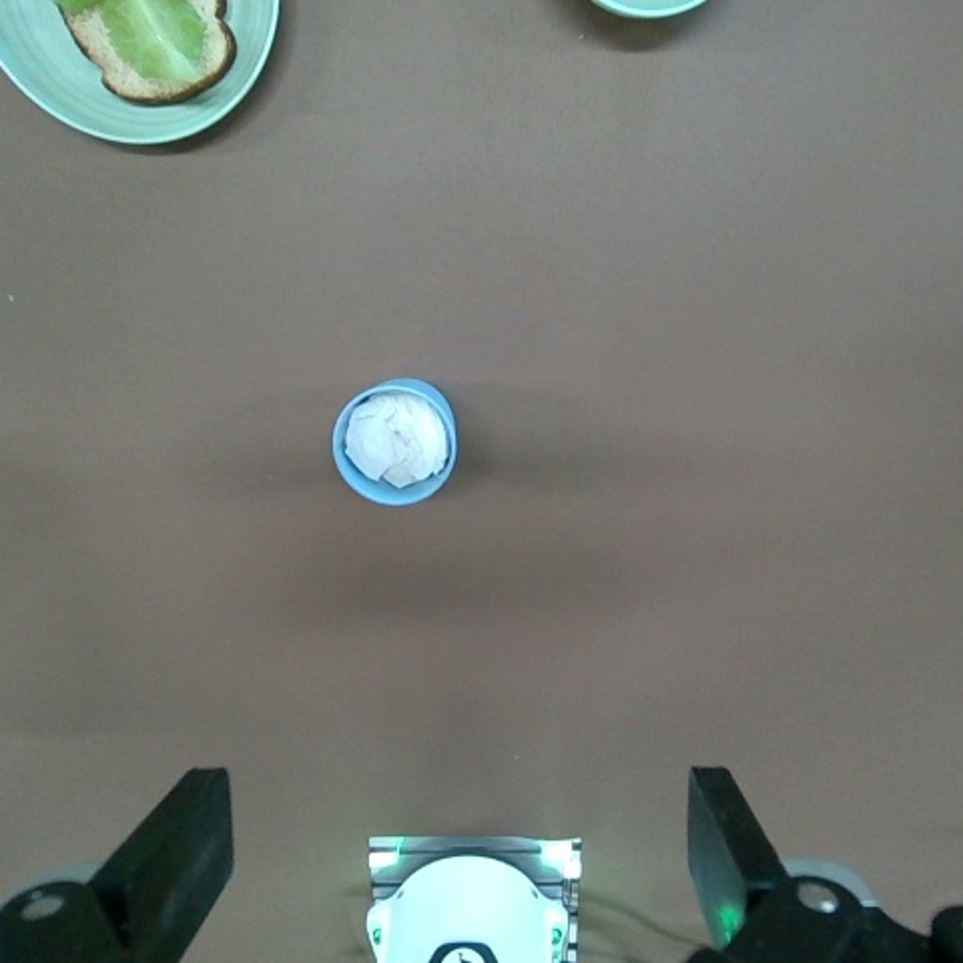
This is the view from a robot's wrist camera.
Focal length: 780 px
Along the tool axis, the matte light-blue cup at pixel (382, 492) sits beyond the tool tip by 36 cm.
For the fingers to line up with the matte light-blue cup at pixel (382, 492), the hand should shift 8 cm left.
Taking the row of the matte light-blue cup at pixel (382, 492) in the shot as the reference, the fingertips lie below it.
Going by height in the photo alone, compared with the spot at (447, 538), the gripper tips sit lower.
